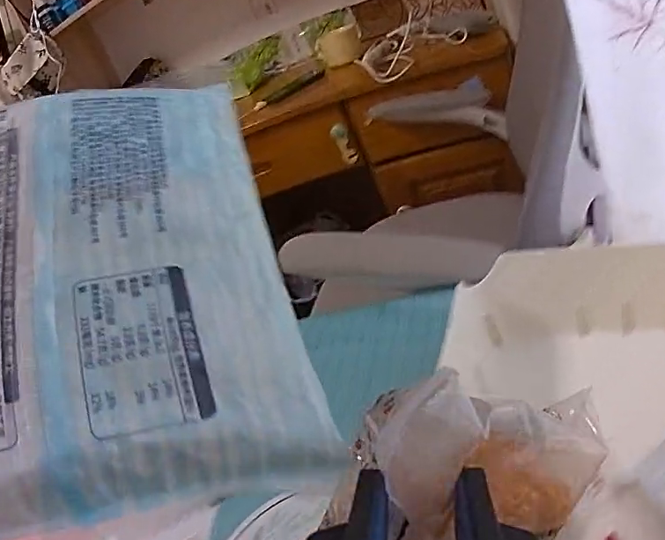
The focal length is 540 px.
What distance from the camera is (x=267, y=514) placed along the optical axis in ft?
1.340

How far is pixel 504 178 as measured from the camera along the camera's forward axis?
1093 mm

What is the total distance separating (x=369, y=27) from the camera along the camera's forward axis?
139.6 cm

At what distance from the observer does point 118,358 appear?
102 millimetres

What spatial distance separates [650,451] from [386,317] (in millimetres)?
293

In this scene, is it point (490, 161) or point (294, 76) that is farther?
point (294, 76)

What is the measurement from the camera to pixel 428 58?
0.996 metres

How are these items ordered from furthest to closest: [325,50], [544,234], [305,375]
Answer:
1. [325,50]
2. [544,234]
3. [305,375]

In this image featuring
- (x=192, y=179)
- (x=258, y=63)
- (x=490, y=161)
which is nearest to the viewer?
(x=192, y=179)

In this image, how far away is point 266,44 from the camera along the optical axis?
4.988 feet

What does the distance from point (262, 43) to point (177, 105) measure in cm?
151.6

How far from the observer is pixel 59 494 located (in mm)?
85

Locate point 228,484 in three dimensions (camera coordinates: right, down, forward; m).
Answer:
(-0.021, 0.039, 0.095)

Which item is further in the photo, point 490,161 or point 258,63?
point 258,63

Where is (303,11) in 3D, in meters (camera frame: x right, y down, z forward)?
(-0.108, -0.758, 1.449)

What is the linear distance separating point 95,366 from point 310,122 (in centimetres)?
104.6

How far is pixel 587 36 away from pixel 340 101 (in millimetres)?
748

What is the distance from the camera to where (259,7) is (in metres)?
1.463

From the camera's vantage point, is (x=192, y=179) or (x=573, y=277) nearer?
(x=192, y=179)

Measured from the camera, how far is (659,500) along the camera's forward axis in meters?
0.263

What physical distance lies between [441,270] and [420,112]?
568mm

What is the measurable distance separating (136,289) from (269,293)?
3.0 cm

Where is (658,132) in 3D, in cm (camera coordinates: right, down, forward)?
(25.5, -12.0, 36.7)
